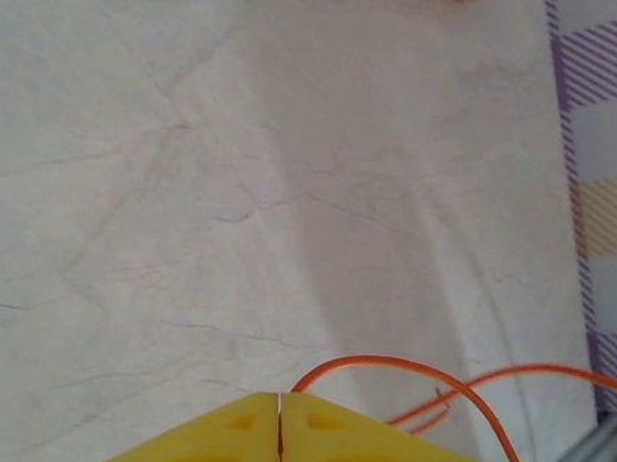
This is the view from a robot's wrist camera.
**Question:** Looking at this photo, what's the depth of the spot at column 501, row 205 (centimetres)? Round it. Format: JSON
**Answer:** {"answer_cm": 48}

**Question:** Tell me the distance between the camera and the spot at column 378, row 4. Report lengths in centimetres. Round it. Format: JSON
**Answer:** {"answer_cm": 37}

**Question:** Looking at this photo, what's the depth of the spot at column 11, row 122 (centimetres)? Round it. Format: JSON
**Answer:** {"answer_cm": 20}

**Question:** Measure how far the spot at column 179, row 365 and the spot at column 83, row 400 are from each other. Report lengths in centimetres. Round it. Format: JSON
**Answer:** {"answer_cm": 4}

